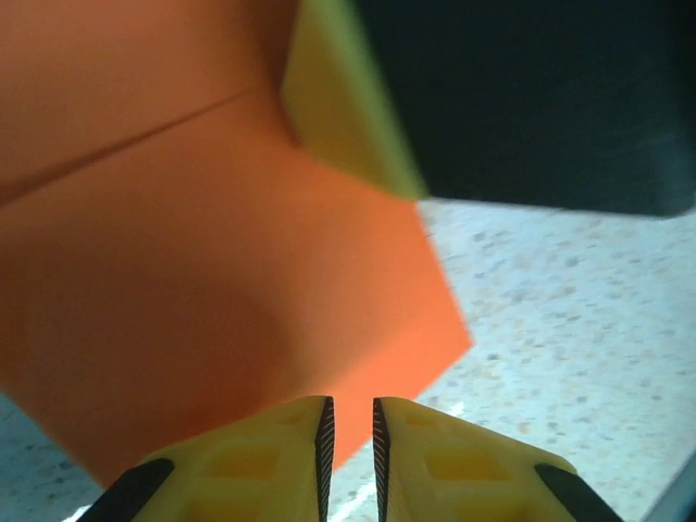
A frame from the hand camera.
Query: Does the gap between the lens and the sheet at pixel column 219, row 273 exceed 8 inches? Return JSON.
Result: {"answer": false}
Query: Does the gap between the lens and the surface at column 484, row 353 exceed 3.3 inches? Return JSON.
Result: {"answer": true}
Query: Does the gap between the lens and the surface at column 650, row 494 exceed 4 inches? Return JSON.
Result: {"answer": true}
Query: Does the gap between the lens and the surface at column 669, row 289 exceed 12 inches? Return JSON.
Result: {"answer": false}
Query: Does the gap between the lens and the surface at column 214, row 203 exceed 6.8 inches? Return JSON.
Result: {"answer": false}
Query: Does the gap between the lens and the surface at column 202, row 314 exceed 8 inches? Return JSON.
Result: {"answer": false}
